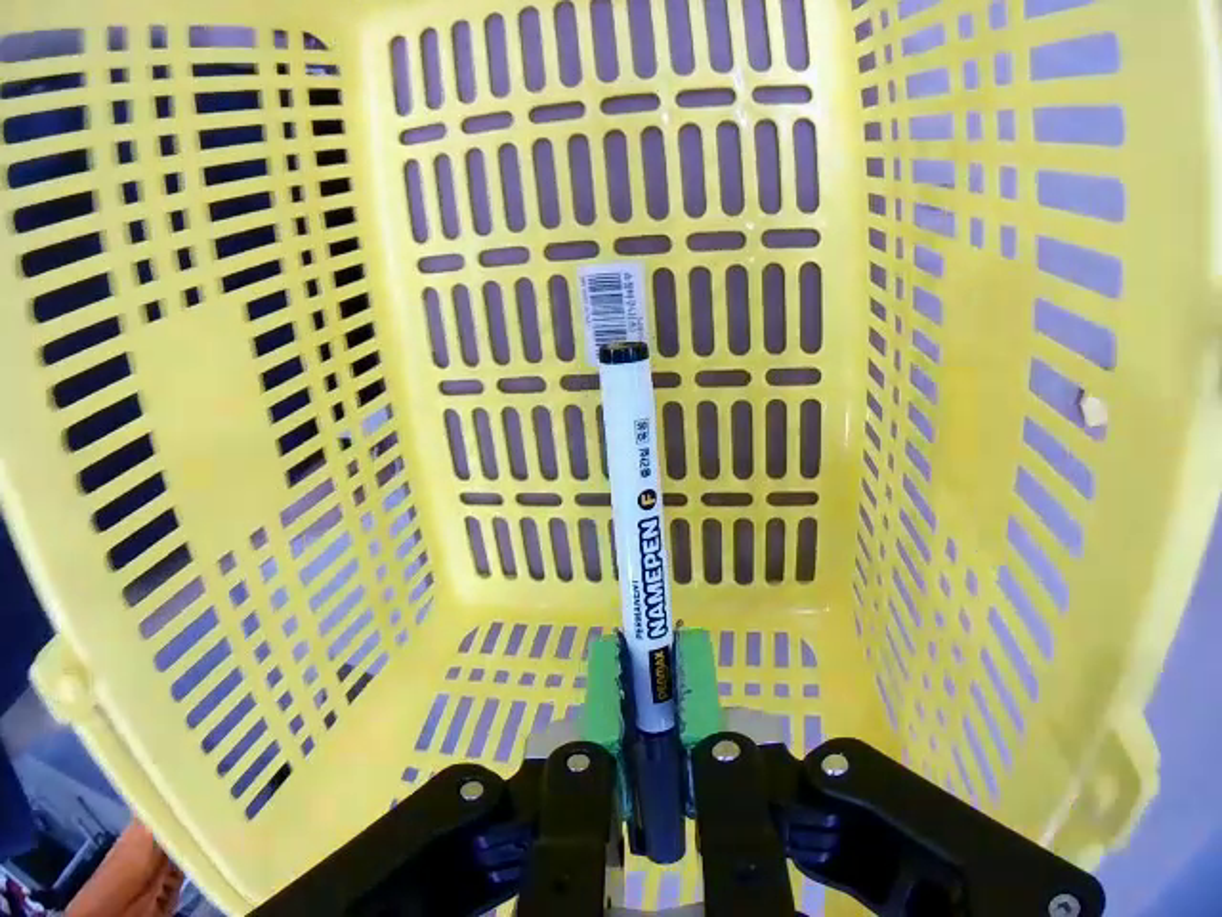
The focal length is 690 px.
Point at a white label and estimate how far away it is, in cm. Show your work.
Pixel: (613, 287)
Opposite edges: (585, 317), (643, 310)
Apparent span = sqrt((643 - 585)**2 + (317 - 310)**2) = 58 px
Actual span ~ 2.4 cm
Depth = focal length * actual span / apparent span = 690 * 2.4 / 58 = 28.6 cm
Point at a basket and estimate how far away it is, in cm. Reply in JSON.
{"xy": [302, 463], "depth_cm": 24.1}
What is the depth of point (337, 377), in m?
0.256
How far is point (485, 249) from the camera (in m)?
0.270
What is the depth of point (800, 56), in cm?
21.5
